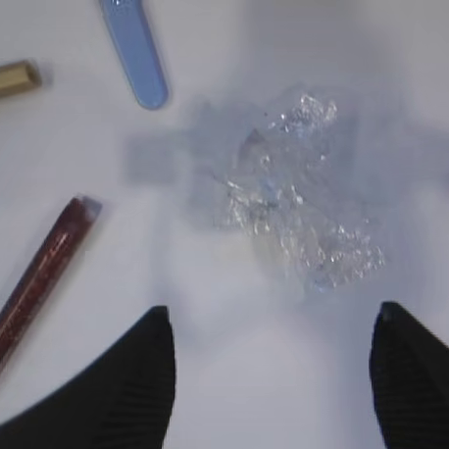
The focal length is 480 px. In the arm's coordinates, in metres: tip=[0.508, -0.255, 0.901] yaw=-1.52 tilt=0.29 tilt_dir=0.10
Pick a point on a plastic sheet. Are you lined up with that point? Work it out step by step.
Plastic sheet: at (289, 206)
Where the gripper would land: (270, 236)
Gap right in the image ≈ 0.010 m
Gap up in the image ≈ 0.015 m
Image right, in the arm's axes = (cos(yaw), sin(yaw)) = (cos(-1.52), sin(-1.52)) = (0.051, -0.999)
Image up, in the arm's axes = (-sin(yaw), cos(yaw)) = (0.999, 0.051)
Move = gap right × image right + gap up × image up = 0.010 × (0.051, -0.999) + 0.015 × (0.999, 0.051) = (0.015, -0.009) m
Goal = tip + move = (0.508, -0.255) + (0.015, -0.009) = (0.523, -0.264) m
Length of the move = √(0.015² + (-0.009)²) = 0.017 m
Lined up (within 0.02 m)? 0.017 < 0.02, so yes
